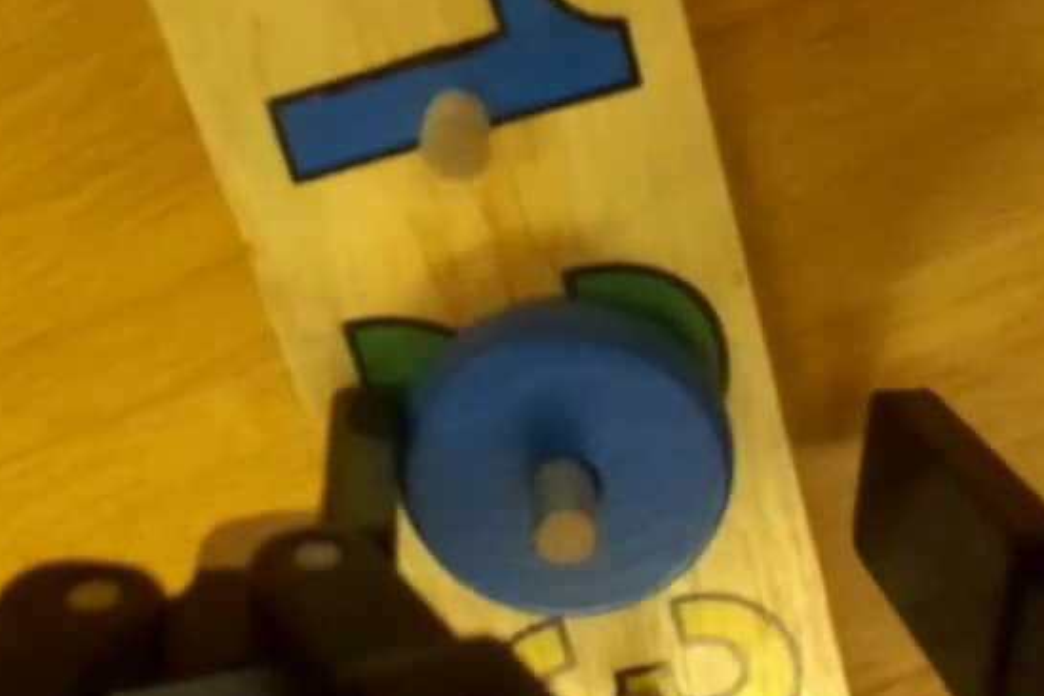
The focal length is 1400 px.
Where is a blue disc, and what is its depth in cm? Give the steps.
Location: (561, 381)
Endpoints: (567, 301), (567, 613)
Size in the image = 613 - 301 = 312 px
Actual size ~ 3.8 cm
Distance = focal length * actual size / size in the image = 1400 * 3.8 / 312 = 17.1 cm
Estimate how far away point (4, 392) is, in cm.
18.2
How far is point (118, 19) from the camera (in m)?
0.162
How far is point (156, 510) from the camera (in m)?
0.188
